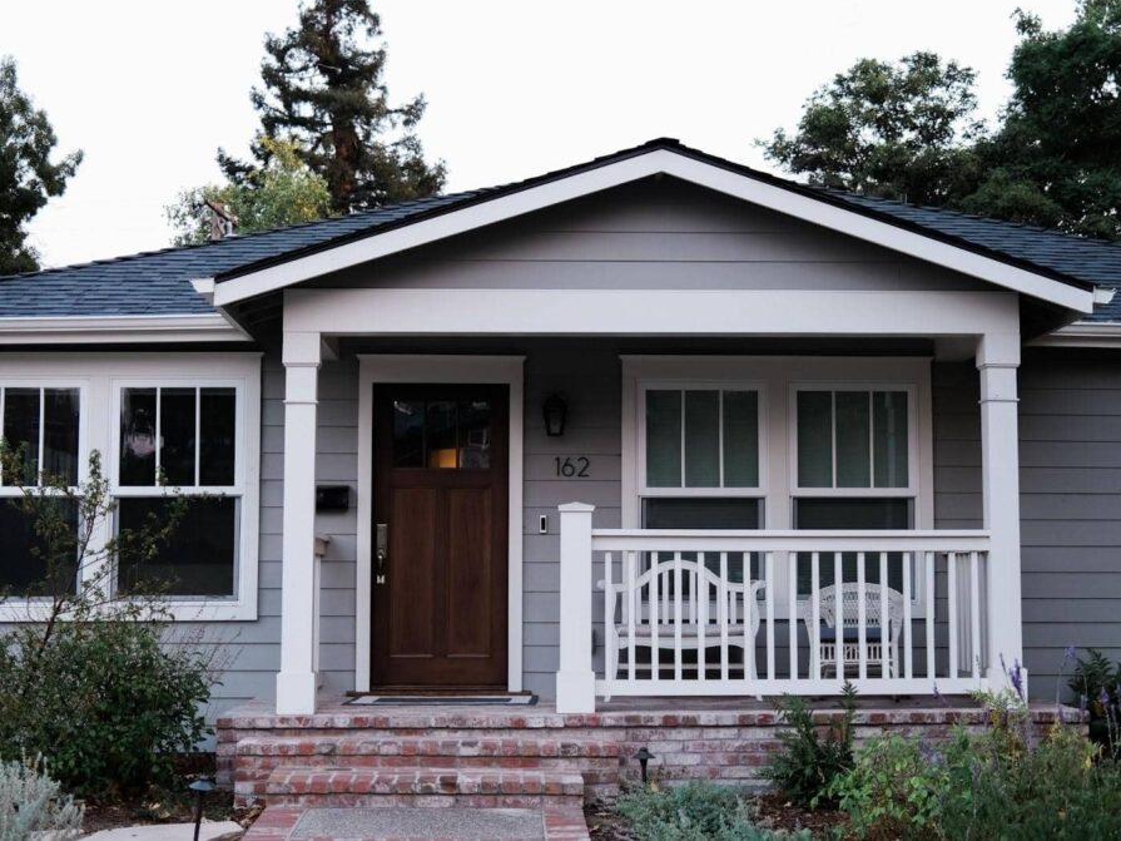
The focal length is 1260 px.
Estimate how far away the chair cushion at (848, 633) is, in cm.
753.1
